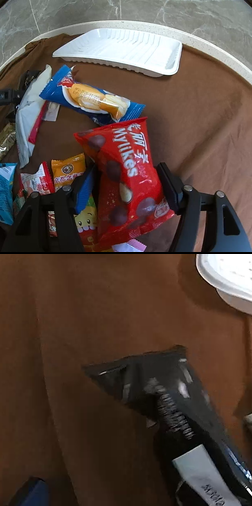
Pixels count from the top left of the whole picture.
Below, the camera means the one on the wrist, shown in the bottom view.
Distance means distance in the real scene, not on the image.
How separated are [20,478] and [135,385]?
0.227 ft

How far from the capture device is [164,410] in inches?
3.40

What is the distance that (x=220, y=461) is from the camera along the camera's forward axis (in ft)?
0.257

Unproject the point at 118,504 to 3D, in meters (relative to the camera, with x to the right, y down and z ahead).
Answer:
(-0.004, 0.055, 0.102)

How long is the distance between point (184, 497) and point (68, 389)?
7.9 cm

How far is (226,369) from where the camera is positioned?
0.452 ft

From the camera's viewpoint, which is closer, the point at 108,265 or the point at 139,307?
the point at 139,307

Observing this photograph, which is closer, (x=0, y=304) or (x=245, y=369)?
(x=245, y=369)

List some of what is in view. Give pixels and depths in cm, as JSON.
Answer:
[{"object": "black snack packet", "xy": [192, 467], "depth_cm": 8.1}]

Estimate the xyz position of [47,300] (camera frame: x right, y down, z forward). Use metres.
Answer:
(-0.054, -0.055, 0.162)

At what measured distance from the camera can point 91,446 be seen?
115 mm

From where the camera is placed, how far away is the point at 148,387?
0.087m

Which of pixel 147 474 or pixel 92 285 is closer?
pixel 147 474

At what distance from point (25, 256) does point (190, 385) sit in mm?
187

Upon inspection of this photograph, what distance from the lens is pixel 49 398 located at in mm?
126

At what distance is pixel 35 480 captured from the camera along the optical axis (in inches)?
3.82

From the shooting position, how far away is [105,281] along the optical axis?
17.1 centimetres

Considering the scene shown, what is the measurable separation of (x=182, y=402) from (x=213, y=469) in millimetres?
26
